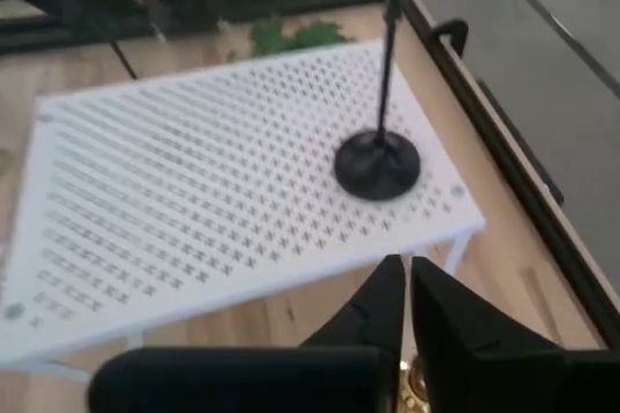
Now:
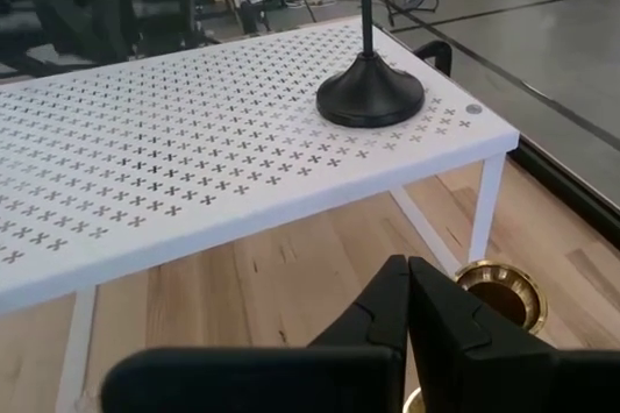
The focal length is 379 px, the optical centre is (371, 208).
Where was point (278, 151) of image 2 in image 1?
[301, 218]
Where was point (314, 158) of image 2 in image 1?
[328, 230]
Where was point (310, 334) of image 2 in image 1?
[309, 315]
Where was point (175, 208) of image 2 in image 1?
[226, 267]
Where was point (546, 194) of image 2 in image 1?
[519, 211]
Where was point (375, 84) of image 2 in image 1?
[381, 167]
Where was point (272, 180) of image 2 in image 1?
[296, 249]
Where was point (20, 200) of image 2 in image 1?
[111, 242]
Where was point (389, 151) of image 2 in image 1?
[384, 231]
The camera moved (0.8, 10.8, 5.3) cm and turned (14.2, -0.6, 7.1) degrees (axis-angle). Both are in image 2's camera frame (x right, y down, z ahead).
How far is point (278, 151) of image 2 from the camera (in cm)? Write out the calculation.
In image 1: (301, 218)
Lens distortion: small
Corrected for the turn = (301, 218) rotated by (-14.2, 0.6, -7.1) degrees = (310, 323)
Parallax in y = 323 - 151 = 172 px
Pixels from centre = 323 - 208 = 115 px
Depth = (focal length * move down - pixels from centre * move ahead) / parallax = (379 * 10.8 - 115 * 5.3) / 172 = (4093.2 - 609.5) / 172 = 3483.7 / 172 = 20.3 cm
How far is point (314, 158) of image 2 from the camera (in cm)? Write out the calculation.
In image 1: (328, 230)
Lens distortion: small
Corrected for the turn = (328, 230) rotated by (-14.2, 0.6, -7.1) degrees = (339, 333)
Parallax in y = 333 - 158 = 175 px
Pixels from centre = 333 - 208 = 125 px
Depth = (focal length * move down - pixels from centre * move ahead) / parallax = (379 * 10.8 - 125 * 5.3) / 175 = (4093.2 - 662.5) / 175 = 3430.7 / 175 = 19.6 cm
